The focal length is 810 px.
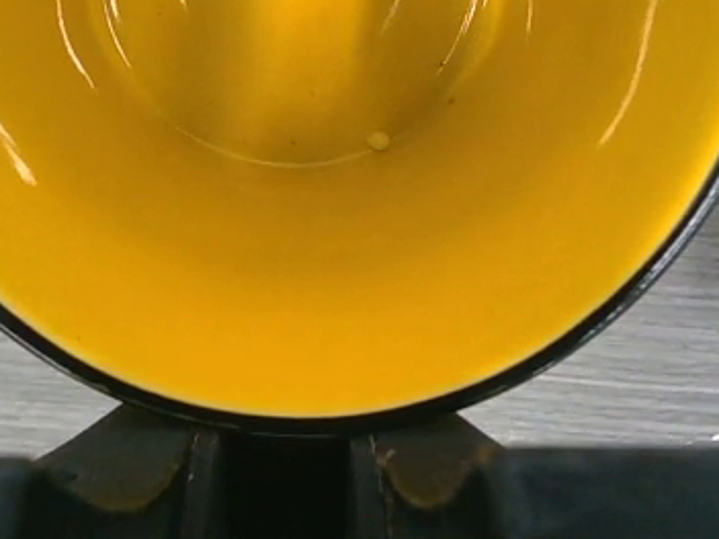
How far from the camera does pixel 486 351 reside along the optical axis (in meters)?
0.088

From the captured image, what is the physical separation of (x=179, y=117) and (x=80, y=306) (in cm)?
6.2

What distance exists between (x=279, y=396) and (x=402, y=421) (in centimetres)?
1.4

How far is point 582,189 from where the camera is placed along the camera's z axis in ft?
0.310

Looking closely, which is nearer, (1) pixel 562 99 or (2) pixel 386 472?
(2) pixel 386 472

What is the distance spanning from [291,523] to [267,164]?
0.066m

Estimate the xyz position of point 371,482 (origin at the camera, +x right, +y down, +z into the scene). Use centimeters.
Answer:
(0.1, 2.2, 8.6)

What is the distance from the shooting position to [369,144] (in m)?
0.144

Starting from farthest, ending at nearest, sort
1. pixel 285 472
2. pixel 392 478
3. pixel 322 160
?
1. pixel 322 160
2. pixel 285 472
3. pixel 392 478

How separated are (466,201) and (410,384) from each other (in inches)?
1.30

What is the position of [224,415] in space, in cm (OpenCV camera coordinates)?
(-1.4, 1.5, 8.6)

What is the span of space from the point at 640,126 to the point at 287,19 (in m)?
0.072

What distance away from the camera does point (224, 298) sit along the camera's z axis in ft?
0.331

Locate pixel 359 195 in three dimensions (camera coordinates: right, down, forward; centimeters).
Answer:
(0.0, -1.2, 12.7)

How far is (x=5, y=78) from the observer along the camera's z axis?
0.096 meters

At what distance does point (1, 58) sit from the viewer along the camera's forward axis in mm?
97

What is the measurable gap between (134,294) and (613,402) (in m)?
0.175

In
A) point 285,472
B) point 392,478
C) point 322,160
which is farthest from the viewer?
point 322,160

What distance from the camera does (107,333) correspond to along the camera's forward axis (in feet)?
0.282

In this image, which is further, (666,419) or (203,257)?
(666,419)

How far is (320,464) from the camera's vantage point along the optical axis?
0.099 metres

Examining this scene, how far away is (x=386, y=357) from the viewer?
92 millimetres
